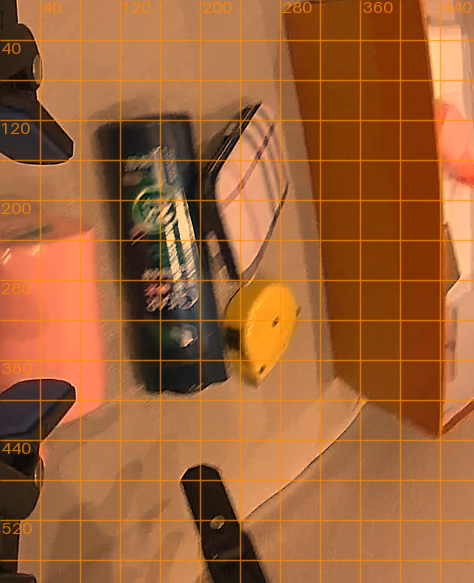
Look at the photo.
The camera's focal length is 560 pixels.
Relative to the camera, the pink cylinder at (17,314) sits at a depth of 17.5 centimetres.
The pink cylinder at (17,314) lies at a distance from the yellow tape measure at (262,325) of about 16.3 centimetres.
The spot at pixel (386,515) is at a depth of 44.1 centimetres.
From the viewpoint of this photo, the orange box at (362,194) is 33.0 centimetres away.
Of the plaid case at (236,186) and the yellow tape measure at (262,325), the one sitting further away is the yellow tape measure.
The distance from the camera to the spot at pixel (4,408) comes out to 10.9 centimetres.
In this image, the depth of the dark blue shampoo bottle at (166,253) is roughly 23.3 centimetres.
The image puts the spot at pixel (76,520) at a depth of 26.8 centimetres.
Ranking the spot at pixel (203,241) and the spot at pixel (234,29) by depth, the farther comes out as the spot at pixel (234,29).
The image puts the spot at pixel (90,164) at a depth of 23.8 centimetres.
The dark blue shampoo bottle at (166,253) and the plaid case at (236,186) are 4.2 centimetres apart.
